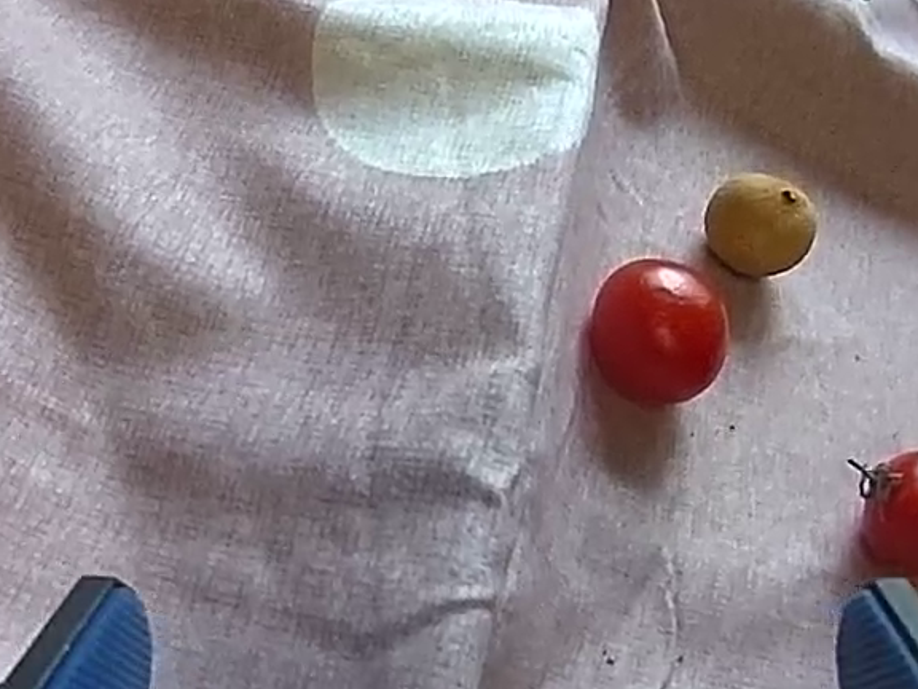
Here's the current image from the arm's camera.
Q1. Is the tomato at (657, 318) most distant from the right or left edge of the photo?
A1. Left.

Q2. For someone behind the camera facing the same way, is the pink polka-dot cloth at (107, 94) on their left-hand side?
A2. Yes.

